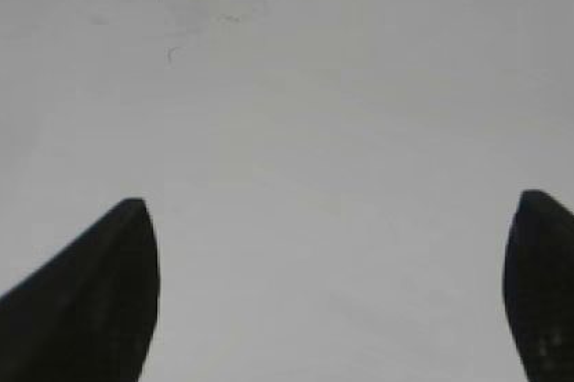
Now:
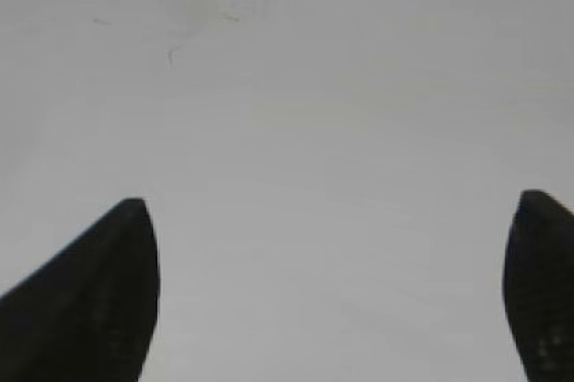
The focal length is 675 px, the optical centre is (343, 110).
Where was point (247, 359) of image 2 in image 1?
[246, 359]
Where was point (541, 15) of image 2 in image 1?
[541, 15]
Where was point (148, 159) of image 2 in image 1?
[147, 159]
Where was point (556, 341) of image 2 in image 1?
on the gripper
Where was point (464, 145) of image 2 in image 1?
[463, 145]
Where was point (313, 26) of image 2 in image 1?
[313, 26]
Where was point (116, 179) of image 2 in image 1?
[115, 180]
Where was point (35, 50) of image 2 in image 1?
[34, 50]
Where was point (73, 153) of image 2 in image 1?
[72, 153]
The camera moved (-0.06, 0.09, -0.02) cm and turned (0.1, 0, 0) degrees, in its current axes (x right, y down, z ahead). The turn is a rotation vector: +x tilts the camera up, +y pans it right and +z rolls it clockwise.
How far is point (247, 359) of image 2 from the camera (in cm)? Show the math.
In image 1: (246, 359)
Lens distortion: small
With the camera's turn undone = (246, 359) rotated by (-0.1, 0, 0) degrees = (246, 360)
Disparity in x = 246 - 247 = -1 px, too small to triangulate
Depth by eye ≈ 31.3 cm
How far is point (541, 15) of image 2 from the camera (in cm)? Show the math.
In image 1: (541, 15)
Lens distortion: small
With the camera's turn undone = (541, 15) rotated by (-0.1, 0, 0) degrees = (541, 16)
Disparity in y = 16 - 15 = 1 px, too small to triangulate
Depth by eye ≈ 45.8 cm
